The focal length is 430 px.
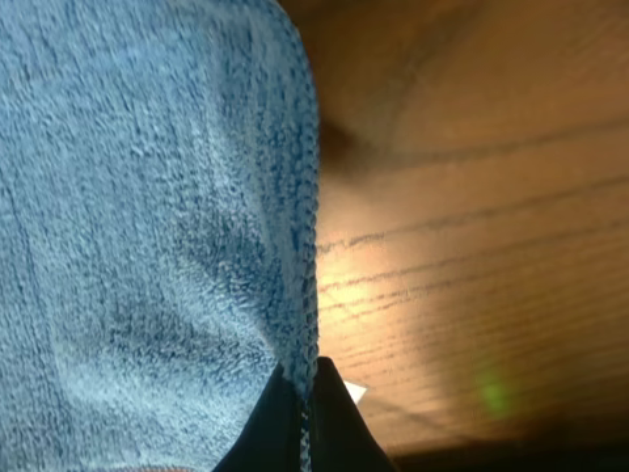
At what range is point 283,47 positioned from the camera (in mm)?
127

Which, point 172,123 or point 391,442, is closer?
point 172,123

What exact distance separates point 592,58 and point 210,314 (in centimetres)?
15.3

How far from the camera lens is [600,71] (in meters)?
0.133

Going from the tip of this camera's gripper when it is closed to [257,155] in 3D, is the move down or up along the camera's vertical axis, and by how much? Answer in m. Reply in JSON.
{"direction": "up", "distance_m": 0.060}

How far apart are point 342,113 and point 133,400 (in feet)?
0.480

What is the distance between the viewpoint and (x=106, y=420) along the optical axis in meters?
0.184

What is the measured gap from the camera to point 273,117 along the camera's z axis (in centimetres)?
13.0

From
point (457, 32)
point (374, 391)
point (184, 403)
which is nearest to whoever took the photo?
point (457, 32)

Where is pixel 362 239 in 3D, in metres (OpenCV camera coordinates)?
(0.018, 0.001, 0.164)

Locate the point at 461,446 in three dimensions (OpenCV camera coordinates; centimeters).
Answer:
(7.3, 10.4, 21.3)

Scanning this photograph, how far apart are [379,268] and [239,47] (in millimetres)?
95

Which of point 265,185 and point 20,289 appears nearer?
point 265,185

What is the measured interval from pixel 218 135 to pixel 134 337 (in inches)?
3.55

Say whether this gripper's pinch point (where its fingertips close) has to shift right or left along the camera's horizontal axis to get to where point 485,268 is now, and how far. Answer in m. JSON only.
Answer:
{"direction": "right", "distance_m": 0.070}

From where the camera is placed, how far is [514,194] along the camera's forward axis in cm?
15.2

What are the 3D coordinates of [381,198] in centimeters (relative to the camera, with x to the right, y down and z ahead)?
(2.4, -1.4, 15.6)

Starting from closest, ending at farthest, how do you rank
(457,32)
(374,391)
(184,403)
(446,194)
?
(457,32), (446,194), (184,403), (374,391)

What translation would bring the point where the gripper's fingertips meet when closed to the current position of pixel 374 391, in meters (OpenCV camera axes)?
(0.031, 0.038, 0.105)

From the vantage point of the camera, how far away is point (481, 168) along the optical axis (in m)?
0.149

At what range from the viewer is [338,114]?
0.143 meters

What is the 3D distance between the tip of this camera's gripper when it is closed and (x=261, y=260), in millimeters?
60

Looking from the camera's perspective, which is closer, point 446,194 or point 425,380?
point 446,194

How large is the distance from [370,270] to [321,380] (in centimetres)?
9.3

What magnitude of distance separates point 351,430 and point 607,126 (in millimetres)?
135

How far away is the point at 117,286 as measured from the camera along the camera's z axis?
0.532ft

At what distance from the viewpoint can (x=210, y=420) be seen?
180 millimetres
